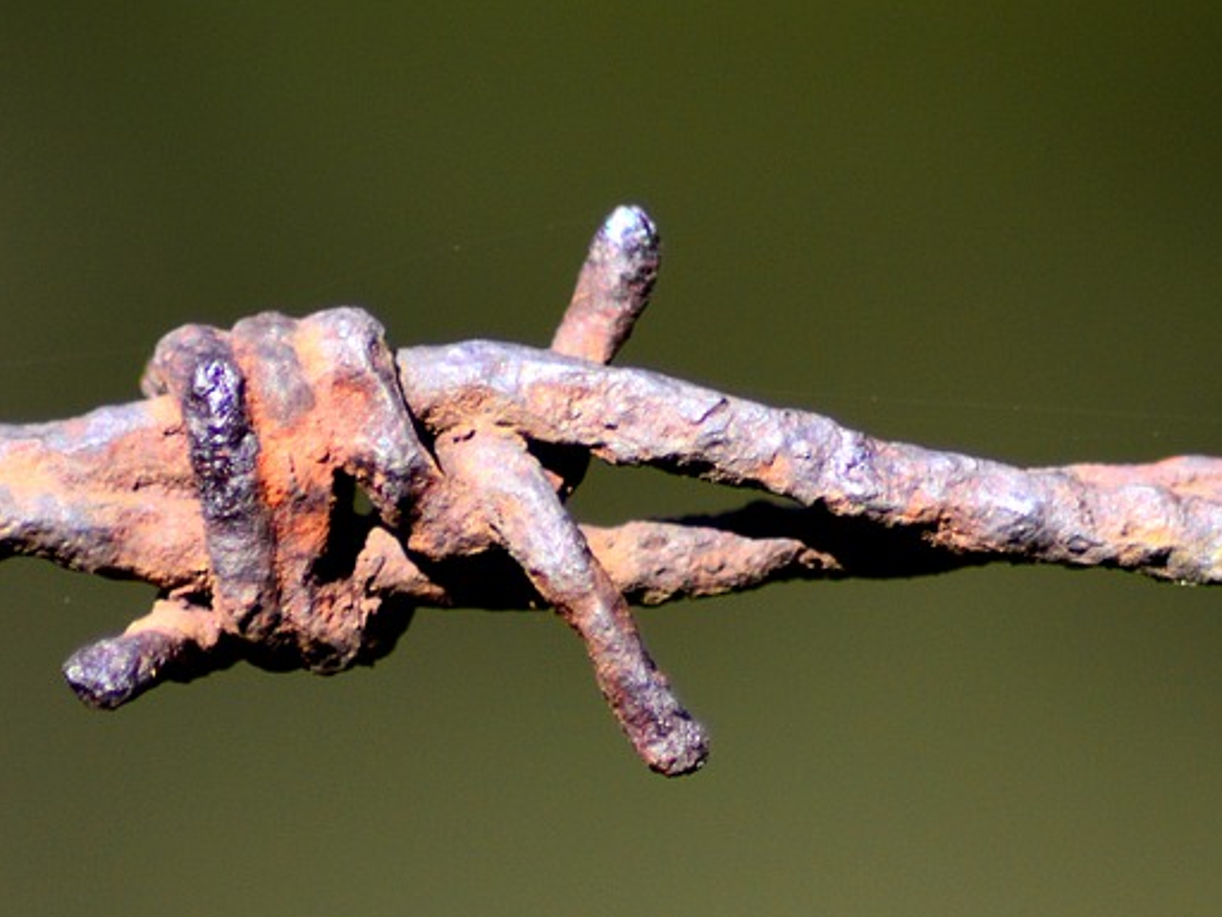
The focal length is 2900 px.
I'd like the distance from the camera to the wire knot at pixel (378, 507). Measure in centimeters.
12.2 centimetres
